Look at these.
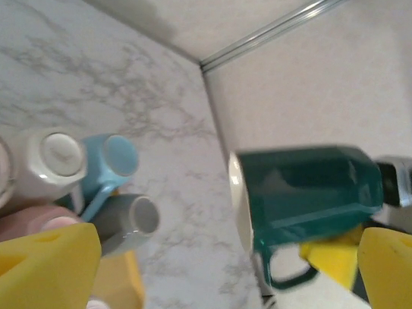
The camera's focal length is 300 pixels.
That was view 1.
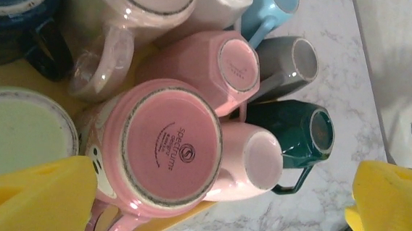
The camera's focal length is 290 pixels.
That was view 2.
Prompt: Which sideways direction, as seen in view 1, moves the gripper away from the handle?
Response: left

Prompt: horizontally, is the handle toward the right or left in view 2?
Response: left

